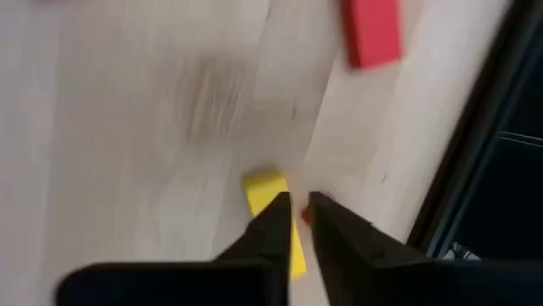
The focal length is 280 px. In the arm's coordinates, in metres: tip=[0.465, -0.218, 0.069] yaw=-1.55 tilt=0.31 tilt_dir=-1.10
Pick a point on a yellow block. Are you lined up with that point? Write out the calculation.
Yellow block: at (265, 186)
Spot straight below the gripper: (259, 159)
Offset right in the picture ~ 0.001 m
Offset up in the picture ~ -0.014 m
Picture right, in the arm's axes = (cos(yaw), sin(yaw)) = (cos(-1.55), sin(-1.55)) = (0.021, -1.000)
Picture up, in the arm's axes = (-sin(yaw), cos(yaw)) = (1.000, 0.021)
Move = offset right * picture right + offset up * picture up = 0.001 * (0.021, -1.000) + (-0.014) * (1.000, 0.021) = (-0.014, -0.001) m
Goal = tip + move = (0.465, -0.218) + (-0.014, -0.001) = (0.451, -0.219) m
Distance to move = sqrt((-0.014)**2 + (-0.001)**2) = 0.014 m
Lined up (within 0.02 m)? 0.014 < 0.02, so yes
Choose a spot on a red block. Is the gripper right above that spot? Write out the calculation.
Red block: at (370, 15)
Spot straight below the gripper: (259, 159)
Offset right in the picture ~ 0.060 m
Offset up in the picture ~ 0.084 m
Picture right, in the arm's axes = (cos(yaw), sin(yaw)) = (cos(-1.55), sin(-1.55)) = (0.021, -1.000)
Picture up, in the arm's axes = (-sin(yaw), cos(yaw)) = (1.000, 0.021)
Move = offset right * picture right + offset up * picture up = 0.060 * (0.021, -1.000) + 0.084 * (1.000, 0.021) = (0.085, -0.058) m
Goal = tip + move = (0.465, -0.218) + (0.085, -0.058) = (0.550, -0.276) m
Distance to move = sqrt(0.085**2 + (-0.058)**2) = 0.103 m
Lined up (within 0.02 m)? 0.103 >= 0.02, so no
